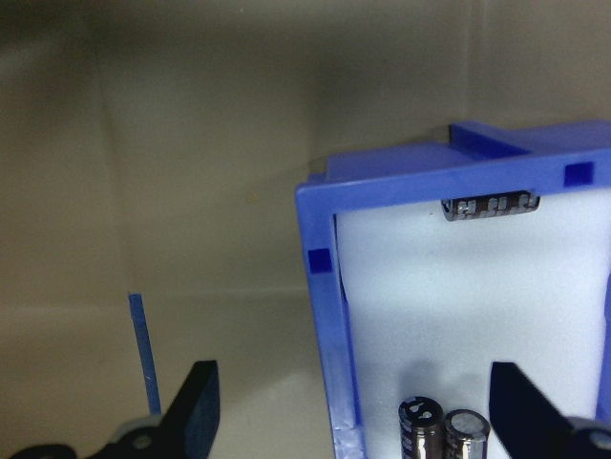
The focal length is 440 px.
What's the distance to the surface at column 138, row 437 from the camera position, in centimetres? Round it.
10 cm, roughly.
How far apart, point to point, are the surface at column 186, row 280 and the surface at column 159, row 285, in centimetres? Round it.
About 2 cm.
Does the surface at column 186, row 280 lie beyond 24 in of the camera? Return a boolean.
false
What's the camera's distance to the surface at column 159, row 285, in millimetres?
313 mm, roughly.
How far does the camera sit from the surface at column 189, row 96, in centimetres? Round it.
Close to 28 cm.
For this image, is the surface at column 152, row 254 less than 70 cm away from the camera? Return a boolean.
true
